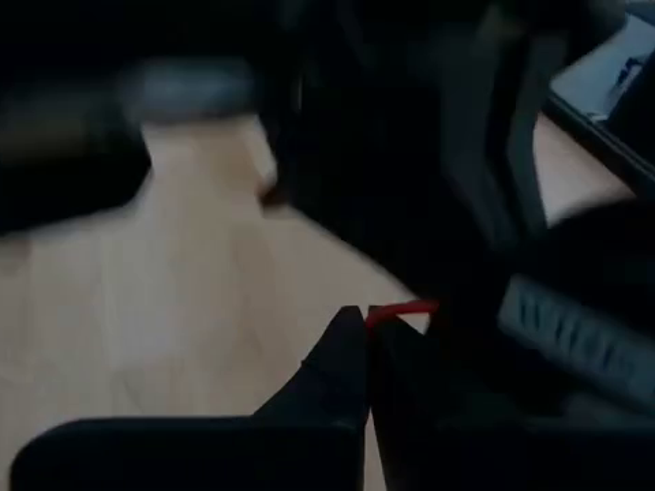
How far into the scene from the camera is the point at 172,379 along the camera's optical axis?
0.252 meters

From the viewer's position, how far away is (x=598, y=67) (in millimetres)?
2681

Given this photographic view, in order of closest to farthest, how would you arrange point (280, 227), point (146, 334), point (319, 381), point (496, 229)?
point (319, 381) < point (496, 229) < point (146, 334) < point (280, 227)

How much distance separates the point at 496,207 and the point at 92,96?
8.2 cm

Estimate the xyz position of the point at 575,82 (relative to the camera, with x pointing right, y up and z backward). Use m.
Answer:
(1.394, 0.918, -2.500)

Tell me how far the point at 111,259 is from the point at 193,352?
9.5cm

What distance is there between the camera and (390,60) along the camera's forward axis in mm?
80

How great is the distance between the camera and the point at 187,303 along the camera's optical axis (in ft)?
0.941

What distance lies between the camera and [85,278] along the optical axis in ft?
0.952

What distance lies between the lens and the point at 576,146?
0.476 meters

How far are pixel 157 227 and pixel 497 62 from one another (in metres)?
0.282

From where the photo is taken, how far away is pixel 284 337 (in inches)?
10.99

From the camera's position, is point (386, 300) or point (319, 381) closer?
point (319, 381)

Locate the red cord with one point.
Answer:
(404, 307)

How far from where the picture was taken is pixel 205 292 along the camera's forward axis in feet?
0.965

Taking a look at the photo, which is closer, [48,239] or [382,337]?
[382,337]

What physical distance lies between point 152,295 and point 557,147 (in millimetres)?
423

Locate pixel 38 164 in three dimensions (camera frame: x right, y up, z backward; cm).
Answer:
(-4.6, 1.3, -7.0)
